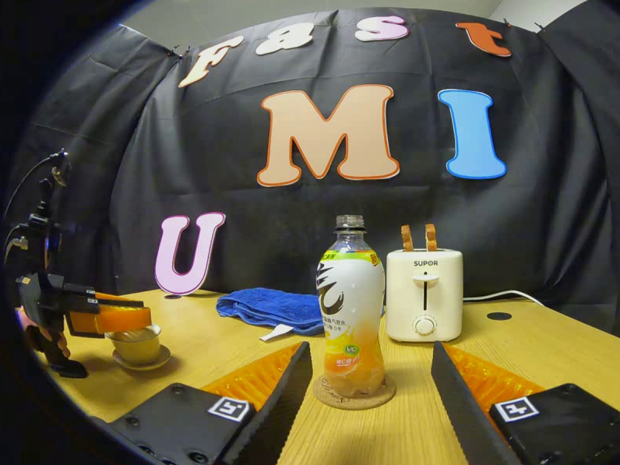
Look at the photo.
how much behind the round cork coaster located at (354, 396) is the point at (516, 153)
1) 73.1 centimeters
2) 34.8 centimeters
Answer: 2
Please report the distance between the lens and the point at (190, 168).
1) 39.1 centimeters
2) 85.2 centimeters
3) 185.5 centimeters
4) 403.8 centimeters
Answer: 2
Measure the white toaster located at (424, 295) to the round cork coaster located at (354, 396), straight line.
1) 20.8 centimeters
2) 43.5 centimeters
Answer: 1
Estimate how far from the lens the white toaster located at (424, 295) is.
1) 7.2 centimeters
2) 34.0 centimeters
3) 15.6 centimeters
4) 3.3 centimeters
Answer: 2
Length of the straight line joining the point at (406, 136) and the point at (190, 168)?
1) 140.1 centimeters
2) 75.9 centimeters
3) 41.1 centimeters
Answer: 2
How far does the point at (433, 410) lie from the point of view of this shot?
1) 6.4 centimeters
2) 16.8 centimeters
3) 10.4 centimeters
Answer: 2
